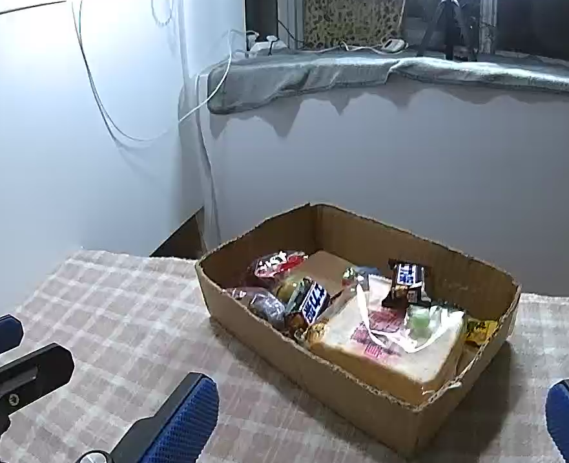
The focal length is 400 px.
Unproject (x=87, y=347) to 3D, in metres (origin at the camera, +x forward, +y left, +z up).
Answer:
(0.385, 0.222, -0.117)

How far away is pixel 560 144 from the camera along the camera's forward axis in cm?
62.4

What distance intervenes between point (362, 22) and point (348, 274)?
1180 millimetres

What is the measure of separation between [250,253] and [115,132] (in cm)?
43.6

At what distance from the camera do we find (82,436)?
28.0cm

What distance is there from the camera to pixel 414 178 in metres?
0.773

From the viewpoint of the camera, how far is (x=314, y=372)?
26.4 cm

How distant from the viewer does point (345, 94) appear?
29.60 inches

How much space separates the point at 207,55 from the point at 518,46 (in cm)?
107.1

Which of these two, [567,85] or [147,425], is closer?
[147,425]

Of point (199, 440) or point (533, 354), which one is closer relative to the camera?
point (199, 440)

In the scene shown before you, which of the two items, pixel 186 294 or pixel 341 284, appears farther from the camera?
pixel 186 294

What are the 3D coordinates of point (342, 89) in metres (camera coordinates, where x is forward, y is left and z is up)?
(0.750, -0.104, 0.282)

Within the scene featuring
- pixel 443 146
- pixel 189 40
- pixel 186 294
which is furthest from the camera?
pixel 189 40

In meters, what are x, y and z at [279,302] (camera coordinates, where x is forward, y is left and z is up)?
(0.351, 0.005, -0.062)

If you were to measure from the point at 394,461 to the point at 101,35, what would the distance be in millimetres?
744

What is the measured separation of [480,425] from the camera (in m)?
0.243

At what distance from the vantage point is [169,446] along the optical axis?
8.0 centimetres

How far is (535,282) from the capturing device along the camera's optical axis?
769 millimetres

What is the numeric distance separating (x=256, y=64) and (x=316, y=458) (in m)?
0.775

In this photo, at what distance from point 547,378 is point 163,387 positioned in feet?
1.102

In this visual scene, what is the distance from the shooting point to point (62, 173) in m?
0.576

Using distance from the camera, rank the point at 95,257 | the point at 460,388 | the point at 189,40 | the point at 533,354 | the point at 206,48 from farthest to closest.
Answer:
the point at 206,48 → the point at 189,40 → the point at 95,257 → the point at 533,354 → the point at 460,388
